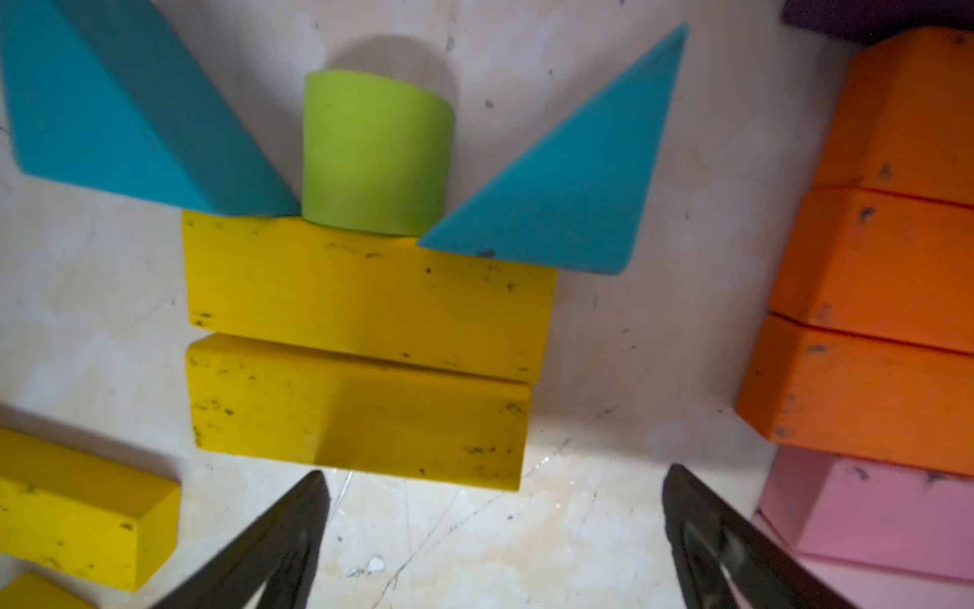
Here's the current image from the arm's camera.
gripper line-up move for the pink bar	right by 101 mm and down by 2 mm
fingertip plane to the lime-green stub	18 mm
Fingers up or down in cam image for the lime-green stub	up
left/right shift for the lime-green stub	left by 26 mm
